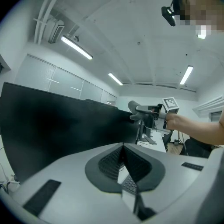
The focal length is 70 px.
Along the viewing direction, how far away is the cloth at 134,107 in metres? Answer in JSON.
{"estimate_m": 0.31}

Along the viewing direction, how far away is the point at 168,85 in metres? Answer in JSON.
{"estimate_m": 3.04}

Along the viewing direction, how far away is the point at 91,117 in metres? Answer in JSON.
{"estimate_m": 0.19}

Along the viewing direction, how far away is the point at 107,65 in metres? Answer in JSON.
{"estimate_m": 3.19}

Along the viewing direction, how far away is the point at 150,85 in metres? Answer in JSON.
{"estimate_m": 3.70}

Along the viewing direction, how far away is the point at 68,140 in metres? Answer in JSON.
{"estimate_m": 0.15}

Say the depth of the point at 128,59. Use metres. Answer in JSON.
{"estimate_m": 2.42}

